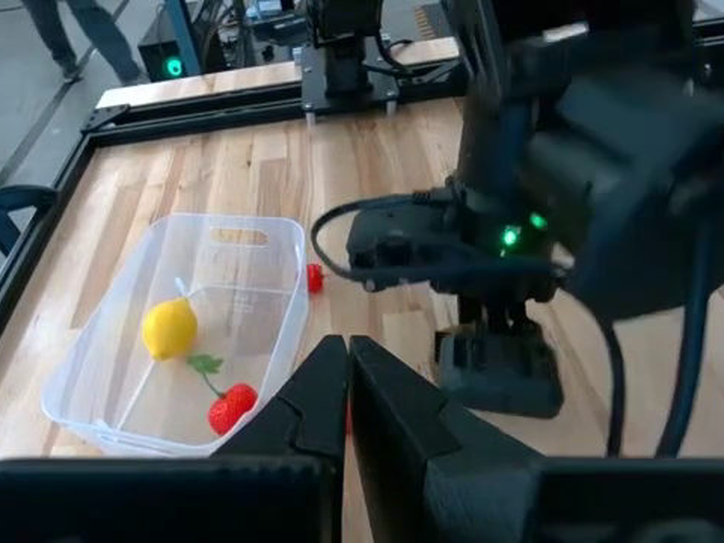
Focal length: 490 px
Query: Fingertips to the lemon located at x=171, y=328: how far? Answer in a sentence.
Result: The separation between the fingertips and the lemon located at x=171, y=328 measures 0.34 m.
Query: From the fingertips, how far forward (along the gripper axis) is the strawberry located at x=231, y=406? Answer in a sentence.
Result: Counting only the direction the gripper points, the strawberry located at x=231, y=406 is ahead of the jaw tips by 0.22 m.
Query: In order to align with the strawberry located at x=231, y=406, should the arm translate left or right? Answer in a sentence.
Result: Relative to my fingers, the strawberry located at x=231, y=406 is on my left.
Query: Looking at the wrist camera feed, what's the up/down separation between the strawberry located at x=231, y=406 and the gripper's pointing line? Answer in a sentence.
Result: According to the wrist camera, the strawberry located at x=231, y=406 sits relative to the claw's center line at 0.17 m down.
